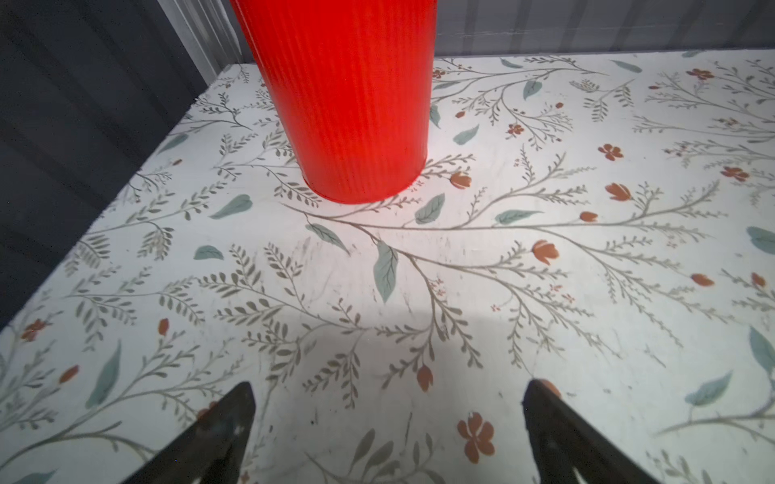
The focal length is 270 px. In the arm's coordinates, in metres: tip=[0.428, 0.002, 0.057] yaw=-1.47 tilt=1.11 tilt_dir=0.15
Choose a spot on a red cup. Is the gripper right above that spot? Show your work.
Red cup: pixel (348, 105)
Spot straight below the gripper: (394, 414)
Gap right in the image ~ -0.017 m
Gap up in the image ~ 0.123 m
Image right, in the arm's axes = (cos(yaw), sin(yaw)) = (cos(-1.47), sin(-1.47)) = (0.101, -0.995)
Image up, in the arm's axes = (-sin(yaw), cos(yaw)) = (0.995, 0.101)
Move = gap right * image right + gap up * image up = -0.017 * (0.101, -0.995) + 0.123 * (0.995, 0.101) = (0.121, 0.029) m
New position = tip + move = (0.428, 0.002) + (0.121, 0.029) = (0.549, 0.031) m
Length of the move = sqrt(0.121**2 + 0.029**2) = 0.124 m
Lined up (within 0.02 m)? 0.124 >= 0.02, so no
